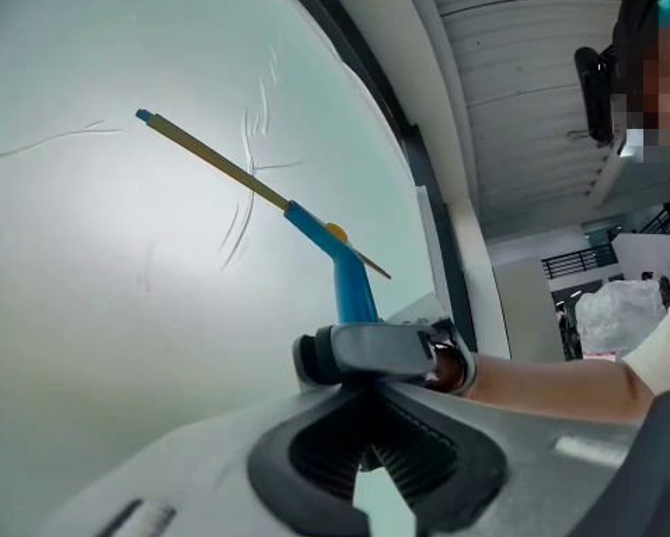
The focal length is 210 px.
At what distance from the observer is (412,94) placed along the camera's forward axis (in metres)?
0.970

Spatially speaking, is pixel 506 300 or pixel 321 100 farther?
pixel 506 300

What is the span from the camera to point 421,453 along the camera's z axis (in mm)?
58

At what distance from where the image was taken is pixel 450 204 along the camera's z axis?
71.55 inches

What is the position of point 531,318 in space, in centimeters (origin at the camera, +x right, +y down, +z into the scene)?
(145.9, 37.4, 114.5)

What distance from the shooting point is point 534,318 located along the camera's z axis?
1.128 m

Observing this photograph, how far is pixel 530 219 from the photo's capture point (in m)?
2.136

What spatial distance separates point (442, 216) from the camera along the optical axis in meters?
0.891

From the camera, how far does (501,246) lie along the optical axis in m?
2.534

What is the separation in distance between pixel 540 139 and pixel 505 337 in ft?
5.982

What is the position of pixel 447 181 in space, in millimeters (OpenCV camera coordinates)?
(944, -760, 1572)

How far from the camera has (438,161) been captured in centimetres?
139.4

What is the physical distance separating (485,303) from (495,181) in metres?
1.402

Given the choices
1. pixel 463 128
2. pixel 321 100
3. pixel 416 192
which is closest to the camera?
pixel 321 100

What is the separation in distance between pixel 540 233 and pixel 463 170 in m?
1.874

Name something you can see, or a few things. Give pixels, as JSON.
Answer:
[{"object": "squeegee", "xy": [346, 275]}]

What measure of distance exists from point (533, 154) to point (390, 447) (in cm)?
258.2

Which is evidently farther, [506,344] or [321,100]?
[506,344]
